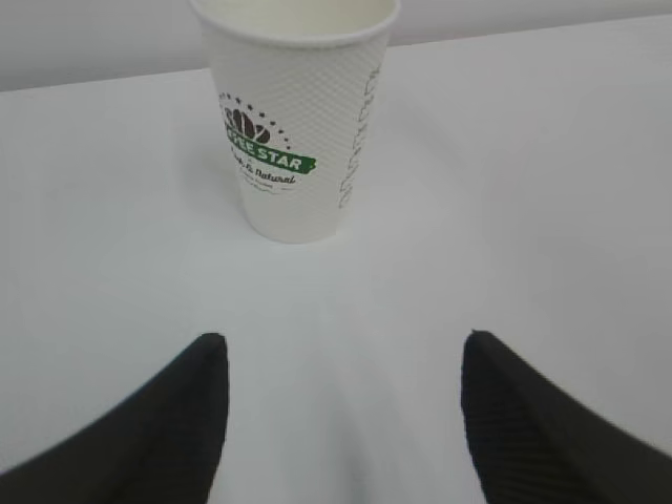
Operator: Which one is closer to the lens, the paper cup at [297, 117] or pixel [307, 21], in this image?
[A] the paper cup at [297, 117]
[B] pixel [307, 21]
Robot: A
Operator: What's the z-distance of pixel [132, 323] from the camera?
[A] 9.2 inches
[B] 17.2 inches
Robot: A
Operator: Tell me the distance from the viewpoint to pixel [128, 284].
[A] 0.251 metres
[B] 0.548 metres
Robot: A
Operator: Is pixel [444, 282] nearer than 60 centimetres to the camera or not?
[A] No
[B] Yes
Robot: B
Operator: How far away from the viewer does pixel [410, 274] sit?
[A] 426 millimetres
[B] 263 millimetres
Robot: B
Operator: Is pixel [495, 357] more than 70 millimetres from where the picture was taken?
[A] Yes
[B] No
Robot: A
